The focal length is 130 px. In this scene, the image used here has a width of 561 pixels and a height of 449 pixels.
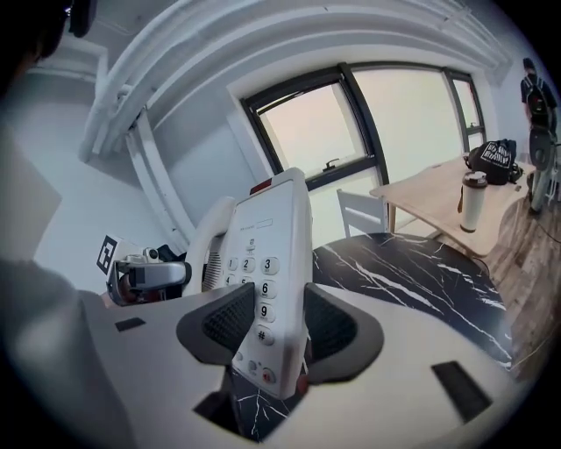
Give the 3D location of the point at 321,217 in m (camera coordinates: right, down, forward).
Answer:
(0.400, -0.048, 1.268)

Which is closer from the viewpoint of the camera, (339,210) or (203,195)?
(203,195)

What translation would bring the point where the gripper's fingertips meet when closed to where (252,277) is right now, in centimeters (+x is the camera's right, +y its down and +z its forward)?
(-1.8, -0.4, 0.4)

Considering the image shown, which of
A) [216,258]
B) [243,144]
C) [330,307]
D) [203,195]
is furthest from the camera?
[203,195]

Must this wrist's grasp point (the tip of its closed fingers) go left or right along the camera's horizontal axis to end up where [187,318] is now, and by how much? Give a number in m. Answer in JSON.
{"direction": "left", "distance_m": 0.035}

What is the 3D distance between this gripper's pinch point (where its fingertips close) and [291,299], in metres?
0.023

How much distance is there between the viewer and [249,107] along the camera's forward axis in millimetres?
891

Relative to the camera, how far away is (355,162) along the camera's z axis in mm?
1017

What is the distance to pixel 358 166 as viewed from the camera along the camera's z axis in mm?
1022

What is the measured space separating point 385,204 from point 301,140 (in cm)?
89.6

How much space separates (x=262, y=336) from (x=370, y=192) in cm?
102.8

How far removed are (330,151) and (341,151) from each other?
0.351ft

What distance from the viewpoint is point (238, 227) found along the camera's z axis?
0.447 ft

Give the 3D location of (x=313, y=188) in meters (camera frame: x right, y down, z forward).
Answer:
(0.293, -0.294, 1.145)

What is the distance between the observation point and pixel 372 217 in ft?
1.920

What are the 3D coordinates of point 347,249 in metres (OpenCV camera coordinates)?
(0.284, 0.117, 0.522)

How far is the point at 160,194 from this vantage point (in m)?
0.743

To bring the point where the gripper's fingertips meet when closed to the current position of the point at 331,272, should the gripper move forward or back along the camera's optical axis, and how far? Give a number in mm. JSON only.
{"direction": "forward", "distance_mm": 351}

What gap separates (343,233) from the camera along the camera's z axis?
52.39 inches

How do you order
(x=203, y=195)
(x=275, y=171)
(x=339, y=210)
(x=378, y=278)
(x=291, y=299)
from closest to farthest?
(x=291, y=299), (x=378, y=278), (x=203, y=195), (x=275, y=171), (x=339, y=210)

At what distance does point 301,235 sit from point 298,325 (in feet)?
0.234

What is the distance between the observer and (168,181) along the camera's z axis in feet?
2.397

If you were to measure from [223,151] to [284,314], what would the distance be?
985mm

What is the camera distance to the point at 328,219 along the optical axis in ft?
4.175

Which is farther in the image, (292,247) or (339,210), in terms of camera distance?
(339,210)

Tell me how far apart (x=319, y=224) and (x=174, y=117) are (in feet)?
5.239
